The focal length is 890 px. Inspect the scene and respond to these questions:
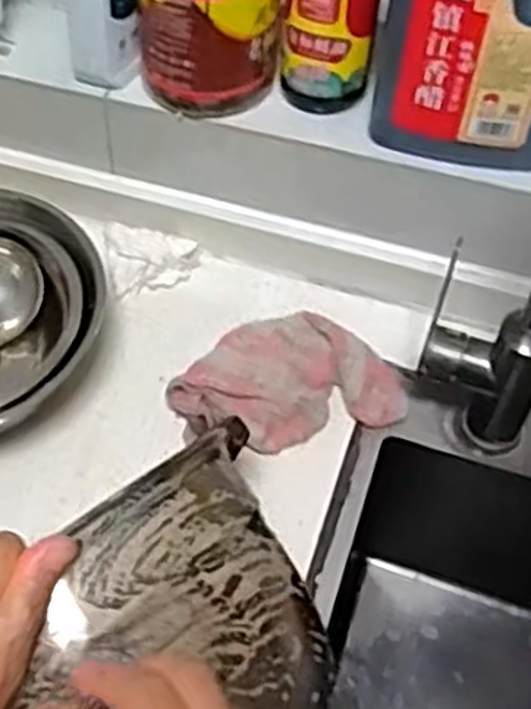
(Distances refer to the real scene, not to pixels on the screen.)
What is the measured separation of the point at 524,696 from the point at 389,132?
0.494 meters

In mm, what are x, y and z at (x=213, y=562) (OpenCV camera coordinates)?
(-25, 96, 410)

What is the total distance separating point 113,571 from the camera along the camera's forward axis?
37.8 centimetres

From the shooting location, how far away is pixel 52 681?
36.2 centimetres

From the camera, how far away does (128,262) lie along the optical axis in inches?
30.49

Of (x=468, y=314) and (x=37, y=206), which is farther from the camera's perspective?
(x=468, y=314)

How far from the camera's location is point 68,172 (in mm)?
813

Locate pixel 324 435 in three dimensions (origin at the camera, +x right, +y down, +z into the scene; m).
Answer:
(0.045, 0.063, 0.708)

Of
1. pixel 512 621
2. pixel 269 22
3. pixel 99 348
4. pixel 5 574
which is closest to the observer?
pixel 5 574

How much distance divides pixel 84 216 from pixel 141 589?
0.497 m

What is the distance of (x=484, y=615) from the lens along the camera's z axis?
2.747 feet

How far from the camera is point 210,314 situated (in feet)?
2.517

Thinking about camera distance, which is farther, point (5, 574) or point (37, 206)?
point (37, 206)

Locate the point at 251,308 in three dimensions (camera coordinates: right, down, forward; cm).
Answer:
(-1.4, -3.9, 76.7)

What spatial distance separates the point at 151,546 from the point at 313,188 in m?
0.511

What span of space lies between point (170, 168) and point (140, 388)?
0.216 metres

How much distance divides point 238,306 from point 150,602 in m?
0.417

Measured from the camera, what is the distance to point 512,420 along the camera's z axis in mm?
696

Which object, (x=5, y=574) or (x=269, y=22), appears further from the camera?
(x=269, y=22)

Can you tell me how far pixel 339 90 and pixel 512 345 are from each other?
0.240m

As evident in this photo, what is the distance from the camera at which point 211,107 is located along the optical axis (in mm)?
723

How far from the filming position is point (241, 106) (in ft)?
2.399

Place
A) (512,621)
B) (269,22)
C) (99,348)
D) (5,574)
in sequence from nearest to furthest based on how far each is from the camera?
(5,574) → (269,22) → (99,348) → (512,621)
